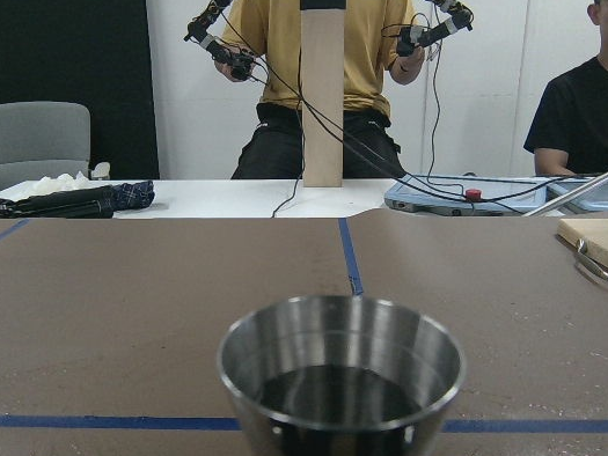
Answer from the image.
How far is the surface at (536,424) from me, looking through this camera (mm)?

298 mm

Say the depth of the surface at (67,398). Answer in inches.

12.6 in

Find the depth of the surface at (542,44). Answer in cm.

242.7 cm

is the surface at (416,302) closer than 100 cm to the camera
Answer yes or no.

yes

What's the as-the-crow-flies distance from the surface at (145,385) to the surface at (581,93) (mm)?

1681 mm

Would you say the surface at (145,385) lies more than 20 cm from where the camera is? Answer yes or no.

yes

